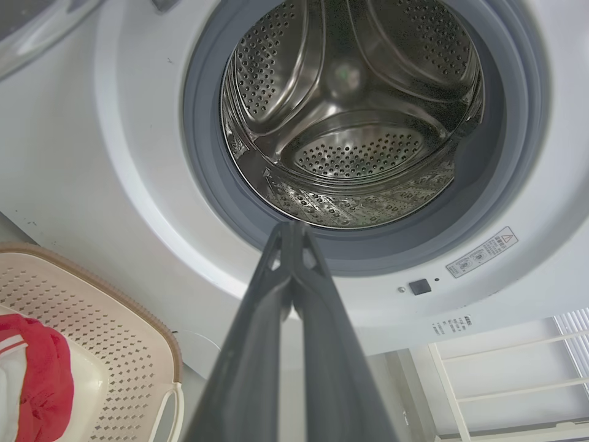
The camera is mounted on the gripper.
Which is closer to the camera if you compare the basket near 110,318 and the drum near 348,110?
basket
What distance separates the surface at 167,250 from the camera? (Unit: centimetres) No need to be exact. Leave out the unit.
40
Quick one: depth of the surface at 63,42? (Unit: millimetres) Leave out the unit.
270
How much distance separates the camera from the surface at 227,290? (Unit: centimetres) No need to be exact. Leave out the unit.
43
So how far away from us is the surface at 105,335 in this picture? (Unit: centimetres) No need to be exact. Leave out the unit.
45
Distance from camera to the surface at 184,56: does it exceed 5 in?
yes
